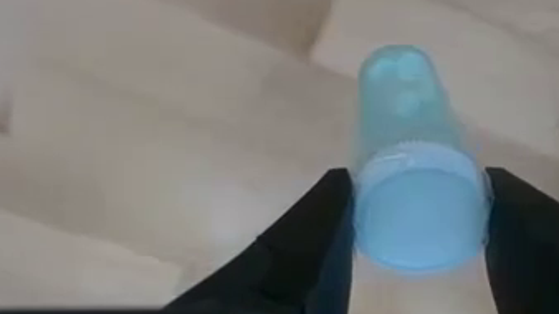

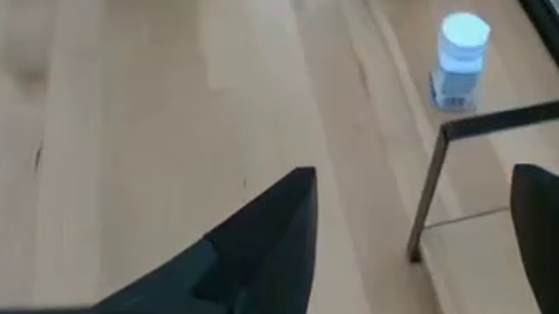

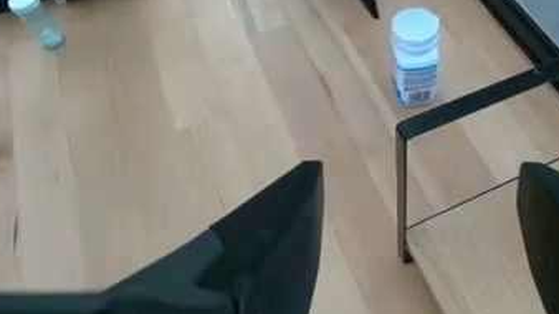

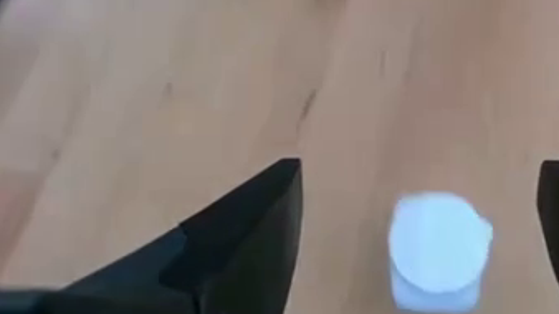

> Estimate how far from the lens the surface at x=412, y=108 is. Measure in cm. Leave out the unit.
31.2
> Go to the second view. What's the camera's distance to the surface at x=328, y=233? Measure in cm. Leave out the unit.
42.9
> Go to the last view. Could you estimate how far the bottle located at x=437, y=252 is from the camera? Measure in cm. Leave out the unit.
20.3
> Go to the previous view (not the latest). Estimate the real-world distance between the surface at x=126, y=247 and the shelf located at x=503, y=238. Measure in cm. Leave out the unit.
29.6
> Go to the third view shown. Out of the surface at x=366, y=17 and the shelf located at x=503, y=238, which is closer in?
shelf located at x=503, y=238
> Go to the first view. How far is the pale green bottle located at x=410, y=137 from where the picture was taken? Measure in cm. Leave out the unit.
9.8
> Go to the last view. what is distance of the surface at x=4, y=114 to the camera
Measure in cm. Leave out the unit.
36.6
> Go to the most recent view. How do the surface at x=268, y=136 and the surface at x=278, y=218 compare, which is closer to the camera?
surface at x=278, y=218
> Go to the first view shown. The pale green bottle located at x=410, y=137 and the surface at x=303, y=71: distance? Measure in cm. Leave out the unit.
13.6
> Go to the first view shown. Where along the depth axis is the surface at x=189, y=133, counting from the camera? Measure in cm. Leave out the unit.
25.9
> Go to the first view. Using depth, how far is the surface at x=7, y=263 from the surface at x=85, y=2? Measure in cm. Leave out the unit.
17.3
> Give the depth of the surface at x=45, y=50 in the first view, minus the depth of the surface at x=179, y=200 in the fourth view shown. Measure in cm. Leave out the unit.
-7.6
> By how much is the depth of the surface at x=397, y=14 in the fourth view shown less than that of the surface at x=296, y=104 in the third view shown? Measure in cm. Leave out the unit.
17.4
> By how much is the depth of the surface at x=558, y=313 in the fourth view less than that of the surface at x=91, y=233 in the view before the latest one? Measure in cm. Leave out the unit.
21.7
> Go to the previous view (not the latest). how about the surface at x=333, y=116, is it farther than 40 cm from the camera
yes
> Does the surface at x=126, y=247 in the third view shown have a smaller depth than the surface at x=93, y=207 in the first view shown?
no
